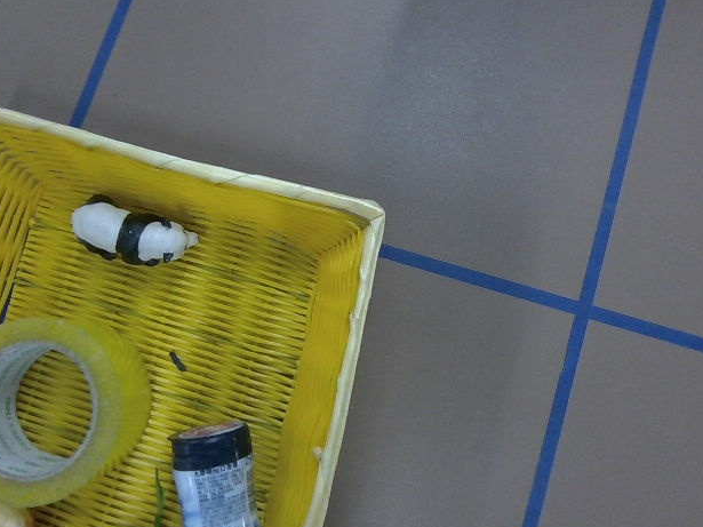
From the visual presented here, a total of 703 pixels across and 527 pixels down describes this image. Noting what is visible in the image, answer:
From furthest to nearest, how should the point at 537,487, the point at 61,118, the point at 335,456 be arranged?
the point at 61,118
the point at 537,487
the point at 335,456

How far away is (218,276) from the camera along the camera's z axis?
37.4 cm

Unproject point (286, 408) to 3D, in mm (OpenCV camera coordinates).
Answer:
(-44, 99, 359)

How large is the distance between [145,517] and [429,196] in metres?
0.297

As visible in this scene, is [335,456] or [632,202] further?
[632,202]

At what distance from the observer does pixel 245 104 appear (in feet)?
1.314

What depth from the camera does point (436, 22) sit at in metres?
0.408

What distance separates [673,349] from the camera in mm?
373

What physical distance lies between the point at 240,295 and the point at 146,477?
5.44 inches

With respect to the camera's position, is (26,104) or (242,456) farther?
(26,104)

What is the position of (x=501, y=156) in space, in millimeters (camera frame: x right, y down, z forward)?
(111, -80, 393)

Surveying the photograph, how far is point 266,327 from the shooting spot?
1.202 feet

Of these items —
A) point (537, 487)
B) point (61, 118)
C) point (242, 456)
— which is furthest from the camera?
point (61, 118)

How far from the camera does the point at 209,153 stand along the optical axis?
0.395m

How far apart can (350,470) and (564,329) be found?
17.9 cm

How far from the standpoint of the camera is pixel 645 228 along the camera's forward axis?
384 millimetres

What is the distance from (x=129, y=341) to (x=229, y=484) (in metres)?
0.124

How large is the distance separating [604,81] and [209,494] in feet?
1.308

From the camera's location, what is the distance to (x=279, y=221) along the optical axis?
348 millimetres

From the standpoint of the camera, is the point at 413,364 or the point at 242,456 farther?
the point at 413,364

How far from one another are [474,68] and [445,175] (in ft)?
0.291

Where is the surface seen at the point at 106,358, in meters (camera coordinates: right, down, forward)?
(-0.150, 0.058, 0.323)

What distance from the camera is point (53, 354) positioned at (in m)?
0.372
